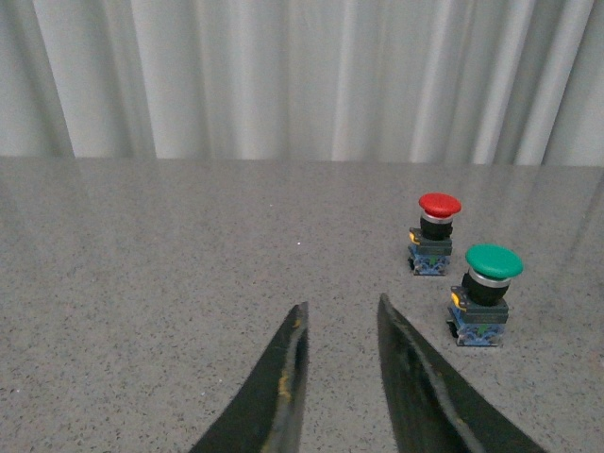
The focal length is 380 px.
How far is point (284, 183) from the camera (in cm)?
58.7
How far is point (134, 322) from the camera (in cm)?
31.2
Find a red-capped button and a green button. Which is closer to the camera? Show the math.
Red-capped button: pixel (439, 205), depth ~ 34.0 cm
Green button: pixel (495, 261), depth ~ 26.1 cm
Compare the depths: 26.1 < 34.0
Closer to the camera: green button
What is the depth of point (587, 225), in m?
0.470
